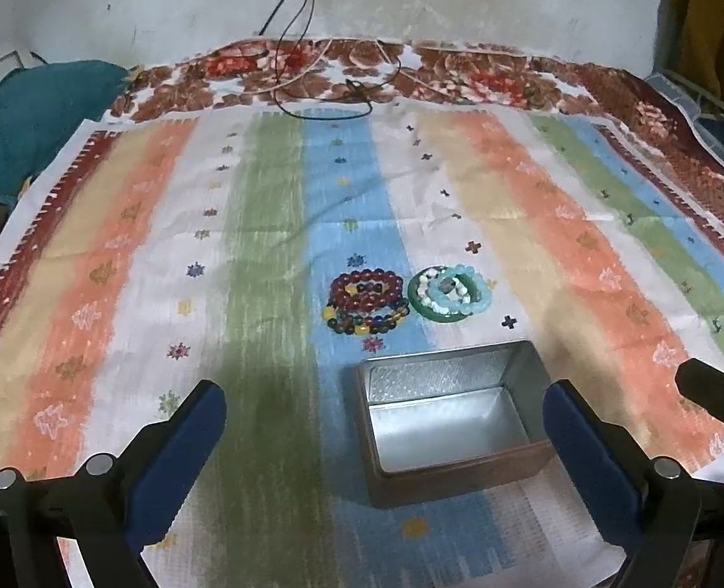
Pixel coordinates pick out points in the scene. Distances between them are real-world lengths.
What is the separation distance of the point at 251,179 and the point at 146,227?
0.17 meters

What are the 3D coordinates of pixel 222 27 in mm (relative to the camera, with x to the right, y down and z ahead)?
(-385, -706, 828)

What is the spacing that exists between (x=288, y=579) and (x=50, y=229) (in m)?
0.58

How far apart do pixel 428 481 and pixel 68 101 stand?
38.11 inches

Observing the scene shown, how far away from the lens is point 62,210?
49.5cm

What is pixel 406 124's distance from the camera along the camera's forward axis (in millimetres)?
695

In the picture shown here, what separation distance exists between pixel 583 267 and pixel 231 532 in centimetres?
48.5

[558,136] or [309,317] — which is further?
[558,136]

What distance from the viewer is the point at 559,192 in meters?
0.57

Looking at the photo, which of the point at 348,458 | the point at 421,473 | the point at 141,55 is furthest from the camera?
the point at 141,55

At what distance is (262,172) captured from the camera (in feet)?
1.86

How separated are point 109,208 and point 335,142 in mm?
391

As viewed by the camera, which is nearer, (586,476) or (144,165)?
(586,476)

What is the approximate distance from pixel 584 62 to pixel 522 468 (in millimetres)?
1292

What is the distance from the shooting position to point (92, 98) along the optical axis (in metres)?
0.68

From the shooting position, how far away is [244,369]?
1.099ft

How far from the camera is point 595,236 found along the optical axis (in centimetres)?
50.0

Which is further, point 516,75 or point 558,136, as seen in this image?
point 516,75

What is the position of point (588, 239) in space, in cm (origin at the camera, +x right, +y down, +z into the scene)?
(32.2, -7.5, 49.1)

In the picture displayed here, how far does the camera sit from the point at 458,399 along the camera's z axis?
32.2 cm

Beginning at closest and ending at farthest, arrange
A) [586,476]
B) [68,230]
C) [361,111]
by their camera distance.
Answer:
1. [586,476]
2. [68,230]
3. [361,111]

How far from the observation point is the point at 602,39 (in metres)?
0.91

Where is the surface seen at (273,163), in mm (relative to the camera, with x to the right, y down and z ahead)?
(-141, -202, 583)
